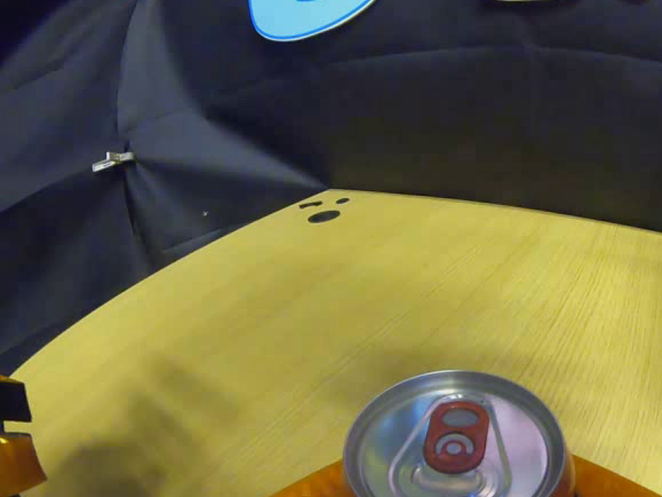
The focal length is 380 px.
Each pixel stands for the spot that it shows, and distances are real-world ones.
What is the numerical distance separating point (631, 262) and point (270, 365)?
379 mm

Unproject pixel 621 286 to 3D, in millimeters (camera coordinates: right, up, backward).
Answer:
(266, -33, -263)

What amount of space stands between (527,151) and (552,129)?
0.174 ft

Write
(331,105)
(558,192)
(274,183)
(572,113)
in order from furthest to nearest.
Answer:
(274,183)
(331,105)
(558,192)
(572,113)

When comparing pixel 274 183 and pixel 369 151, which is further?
pixel 274 183

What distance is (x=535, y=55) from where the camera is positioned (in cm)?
31.1

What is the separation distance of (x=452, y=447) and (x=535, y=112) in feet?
1.398

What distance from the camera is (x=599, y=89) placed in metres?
0.285

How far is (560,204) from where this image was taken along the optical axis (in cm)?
42.9

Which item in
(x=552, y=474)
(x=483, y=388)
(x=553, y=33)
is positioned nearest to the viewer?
(x=552, y=474)

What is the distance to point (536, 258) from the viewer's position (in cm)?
34.8

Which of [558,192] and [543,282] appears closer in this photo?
[543,282]

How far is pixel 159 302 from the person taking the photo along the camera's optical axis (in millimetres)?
451

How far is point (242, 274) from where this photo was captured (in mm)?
468

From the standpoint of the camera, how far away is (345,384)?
246 millimetres

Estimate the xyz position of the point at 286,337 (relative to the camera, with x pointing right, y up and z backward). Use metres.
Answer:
(-0.042, -0.086, -0.318)

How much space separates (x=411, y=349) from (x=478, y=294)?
0.096 metres

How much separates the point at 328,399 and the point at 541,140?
0.401 m

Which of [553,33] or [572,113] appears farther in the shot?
[572,113]

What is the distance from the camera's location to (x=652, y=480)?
0.097 metres

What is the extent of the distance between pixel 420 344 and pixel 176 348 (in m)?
0.241

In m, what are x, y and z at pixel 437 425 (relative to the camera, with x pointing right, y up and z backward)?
(0.026, -0.055, -0.087)

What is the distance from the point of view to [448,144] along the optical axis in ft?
1.617
